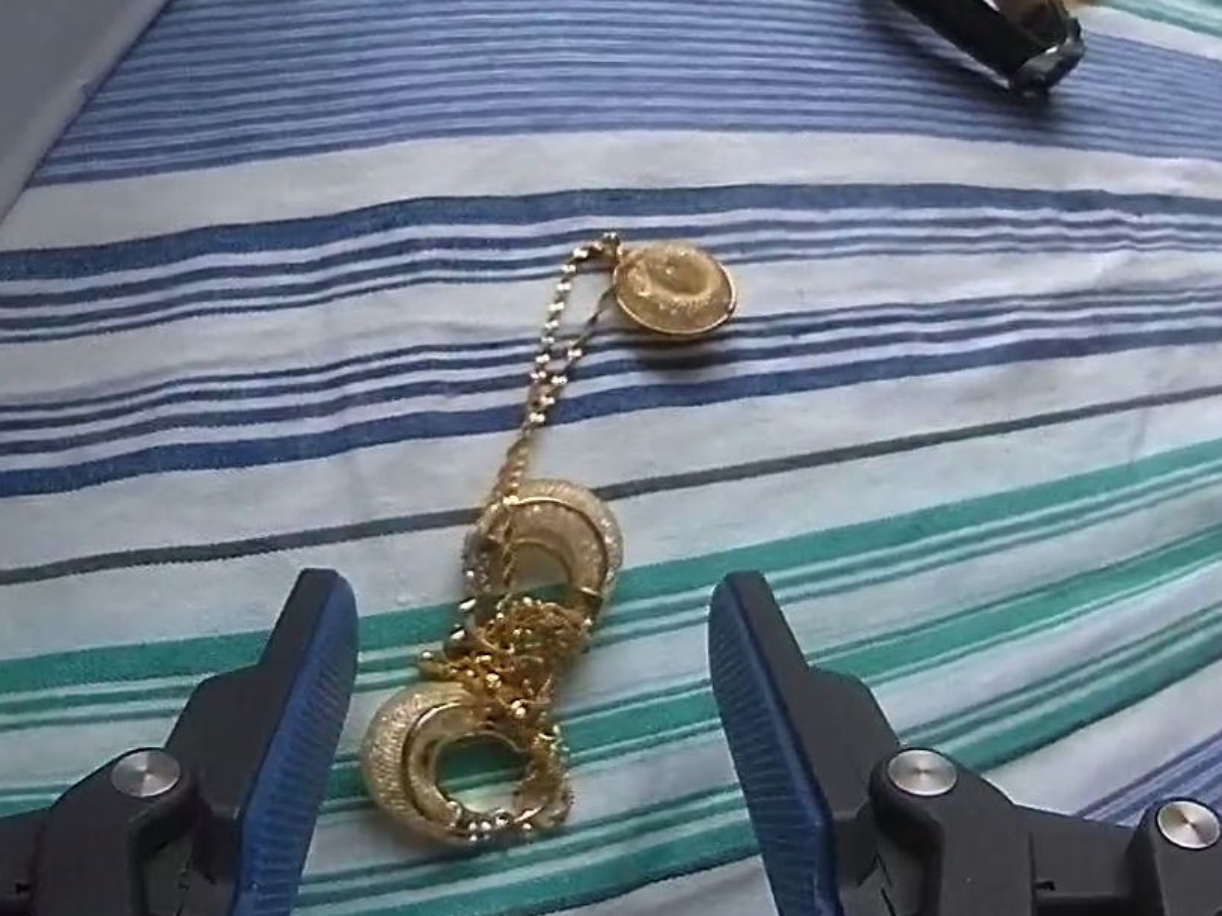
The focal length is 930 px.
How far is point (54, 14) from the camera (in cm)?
14.4
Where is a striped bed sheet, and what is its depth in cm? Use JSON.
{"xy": [1174, 424], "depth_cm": 17.6}
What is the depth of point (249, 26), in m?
0.184
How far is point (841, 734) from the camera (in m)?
0.084
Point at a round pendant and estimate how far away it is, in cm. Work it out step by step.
Location: (671, 288)
Edges: (615, 290), (734, 290)
Size in pixels = 734 − 615 = 119 px
True size ≈ 2.2 cm
Distance from the camera = focal length × true size ÷ size in pixels = 930 × 2.2 ÷ 119 = 17.2 cm
